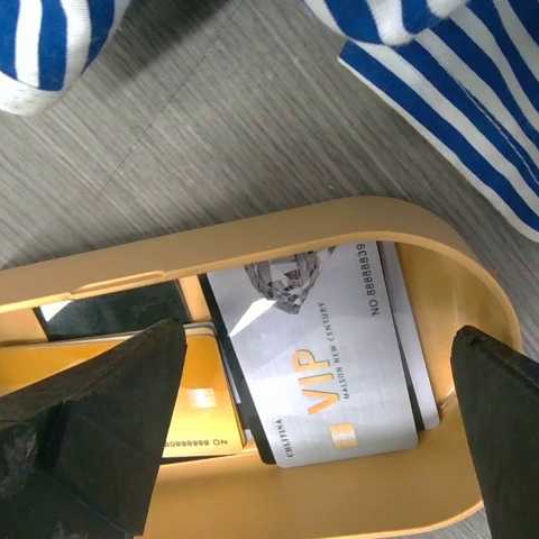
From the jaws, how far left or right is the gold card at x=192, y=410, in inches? It comes to 1.8 in to the left.
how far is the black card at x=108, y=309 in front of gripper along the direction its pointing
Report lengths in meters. The black card at x=108, y=309: 0.017 m.
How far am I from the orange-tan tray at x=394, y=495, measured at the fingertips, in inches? The orange-tan tray at x=394, y=495 is 2.5 in away.
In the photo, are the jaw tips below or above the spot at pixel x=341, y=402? The jaw tips appear above the spot at pixel x=341, y=402 in the photo.
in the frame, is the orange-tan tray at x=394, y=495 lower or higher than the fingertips The orange-tan tray at x=394, y=495 is lower in the frame.
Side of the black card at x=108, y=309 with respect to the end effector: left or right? That's left.
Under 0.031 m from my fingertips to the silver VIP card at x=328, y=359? yes
